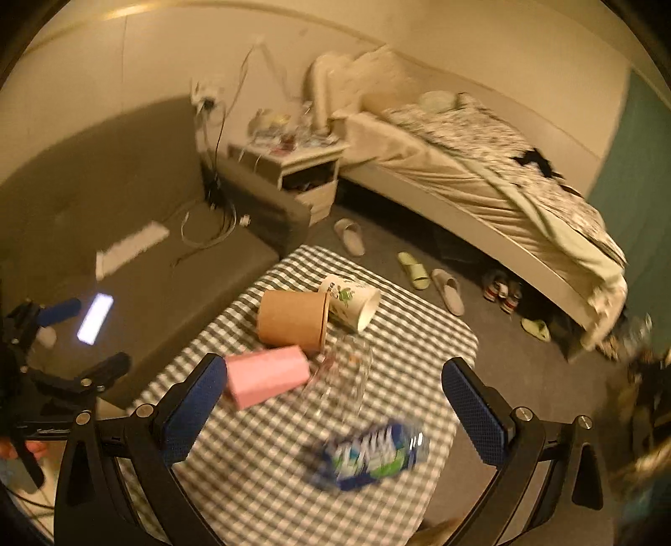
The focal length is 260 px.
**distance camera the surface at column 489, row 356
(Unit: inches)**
The surface at column 489, row 356 sits about 39.8 inches away.

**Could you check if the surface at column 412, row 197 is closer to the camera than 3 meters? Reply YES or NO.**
YES.

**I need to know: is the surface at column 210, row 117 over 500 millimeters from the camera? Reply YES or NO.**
YES.

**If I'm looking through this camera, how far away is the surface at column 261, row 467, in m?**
Approximately 0.239 meters.

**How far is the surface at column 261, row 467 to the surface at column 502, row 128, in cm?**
They're about 200.4 centimeters apart.

